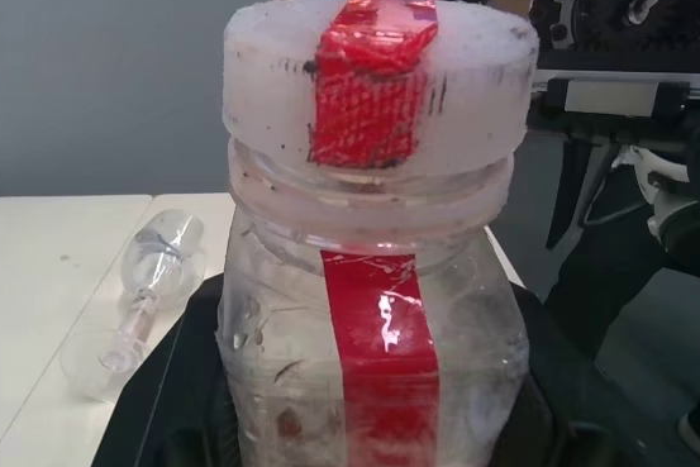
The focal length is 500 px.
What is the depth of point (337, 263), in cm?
6.3
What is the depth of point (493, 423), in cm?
6.5
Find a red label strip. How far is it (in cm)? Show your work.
Pixel: (387, 354)
Edge pixels: (344, 397), (438, 387)
Apparent span = sqrt((438 - 344)^2 + (397 - 387)^2) = 95 px
True span: about 1.1 cm
Distance = focal length * true span / apparent span = 500 * 1.1 / 95 = 5.8 cm
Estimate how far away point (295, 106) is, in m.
0.058
